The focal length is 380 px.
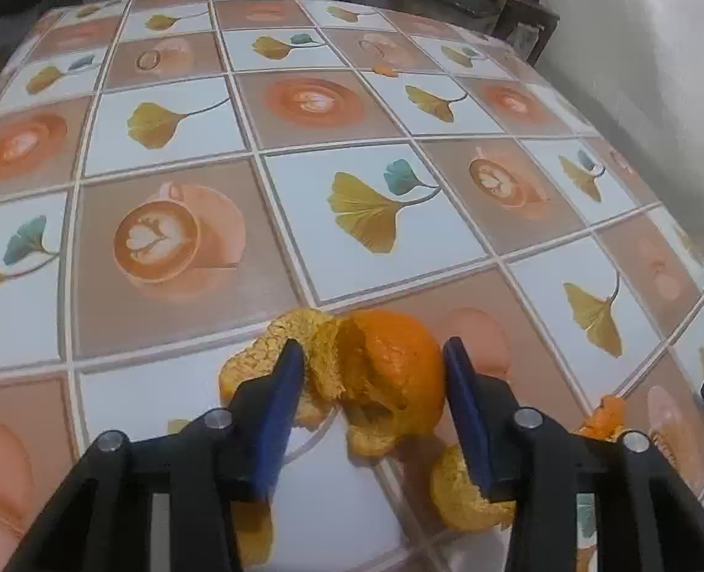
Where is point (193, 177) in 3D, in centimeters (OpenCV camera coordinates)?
(-8.0, -5.3, 17.1)

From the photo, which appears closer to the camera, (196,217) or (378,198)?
(196,217)

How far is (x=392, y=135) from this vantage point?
0.739ft

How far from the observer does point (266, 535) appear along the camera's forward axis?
0.327 feet

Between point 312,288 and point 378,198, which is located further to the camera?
point 378,198

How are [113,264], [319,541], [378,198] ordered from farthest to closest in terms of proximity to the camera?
[378,198]
[113,264]
[319,541]

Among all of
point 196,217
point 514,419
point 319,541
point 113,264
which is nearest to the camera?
point 514,419

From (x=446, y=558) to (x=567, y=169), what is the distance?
0.921ft

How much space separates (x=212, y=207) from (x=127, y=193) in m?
0.047

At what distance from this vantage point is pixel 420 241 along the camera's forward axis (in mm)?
180

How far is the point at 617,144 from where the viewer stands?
1.198m

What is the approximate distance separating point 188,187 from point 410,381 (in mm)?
138

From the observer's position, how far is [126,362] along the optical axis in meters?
0.117

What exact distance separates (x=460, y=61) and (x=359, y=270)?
0.304m

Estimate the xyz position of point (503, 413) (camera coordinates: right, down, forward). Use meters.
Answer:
(0.035, 0.031, 0.080)

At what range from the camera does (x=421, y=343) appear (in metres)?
0.108

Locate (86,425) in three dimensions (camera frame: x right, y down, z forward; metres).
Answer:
(-0.092, 0.050, 0.100)

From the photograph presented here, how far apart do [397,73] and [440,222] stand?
170 millimetres

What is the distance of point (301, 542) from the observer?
0.330ft

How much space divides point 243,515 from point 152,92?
0.807 feet

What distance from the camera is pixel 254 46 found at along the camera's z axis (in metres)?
0.261

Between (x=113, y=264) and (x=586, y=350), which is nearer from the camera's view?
(x=113, y=264)

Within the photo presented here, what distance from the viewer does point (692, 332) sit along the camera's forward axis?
0.629 ft
